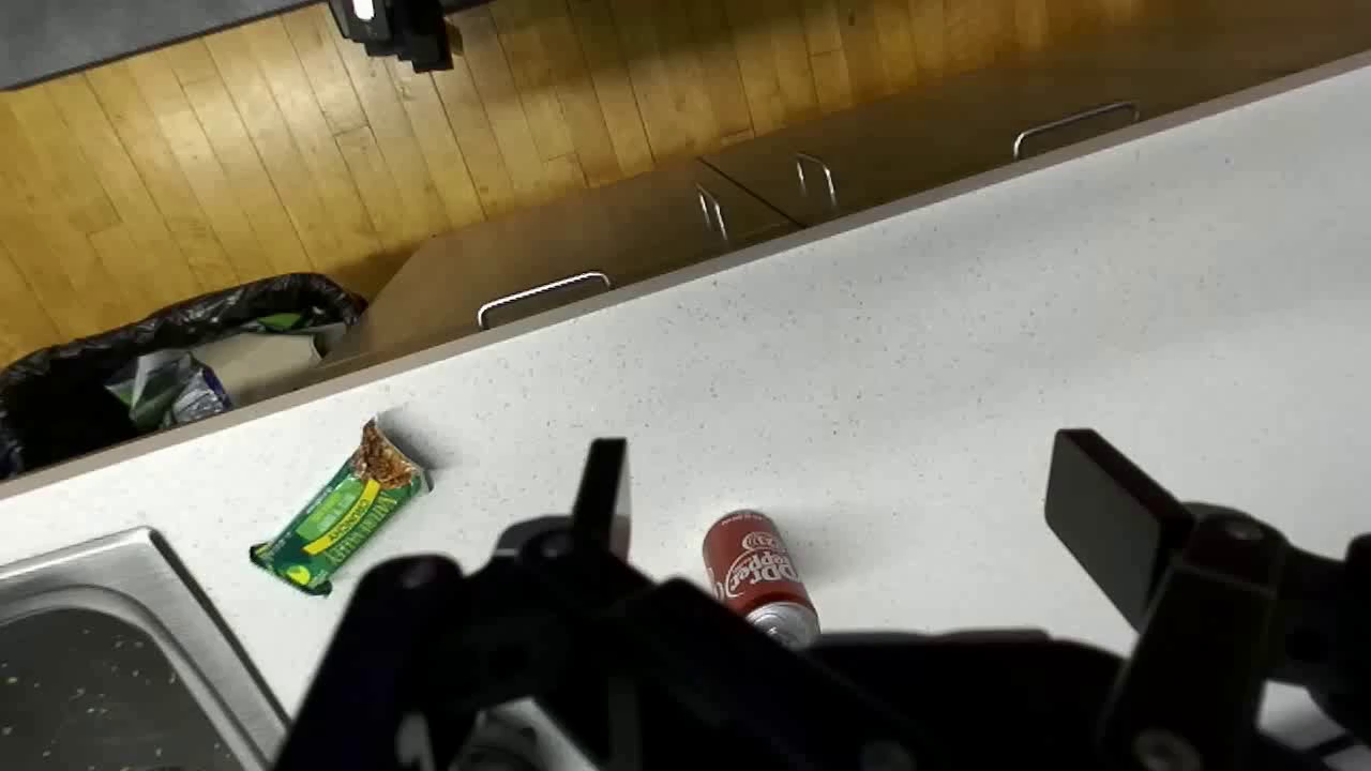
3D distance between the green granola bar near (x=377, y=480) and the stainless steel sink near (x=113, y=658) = 38 cm
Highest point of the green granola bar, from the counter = 2 cm
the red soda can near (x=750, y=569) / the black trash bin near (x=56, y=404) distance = 81 cm
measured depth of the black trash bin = 84 cm
